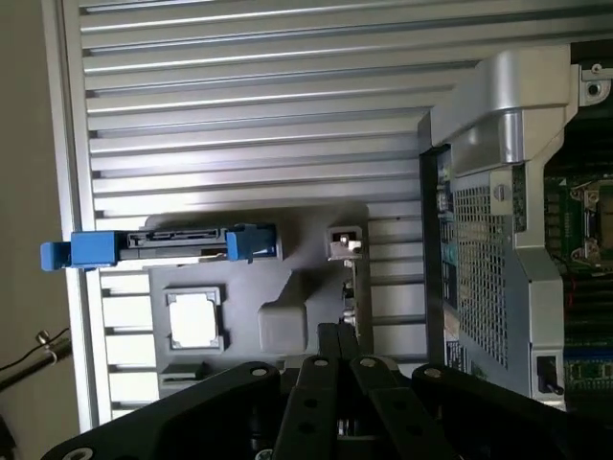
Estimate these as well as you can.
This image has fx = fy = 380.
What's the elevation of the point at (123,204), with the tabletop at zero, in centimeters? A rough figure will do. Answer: 0
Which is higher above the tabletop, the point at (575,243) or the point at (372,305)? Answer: point at (575,243)
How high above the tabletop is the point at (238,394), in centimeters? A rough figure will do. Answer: 27
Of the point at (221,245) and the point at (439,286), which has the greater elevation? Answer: point at (221,245)
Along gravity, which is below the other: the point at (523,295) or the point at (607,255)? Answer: point at (607,255)
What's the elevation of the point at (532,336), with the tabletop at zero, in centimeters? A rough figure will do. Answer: 17
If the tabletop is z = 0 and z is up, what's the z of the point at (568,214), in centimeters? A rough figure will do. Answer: 2
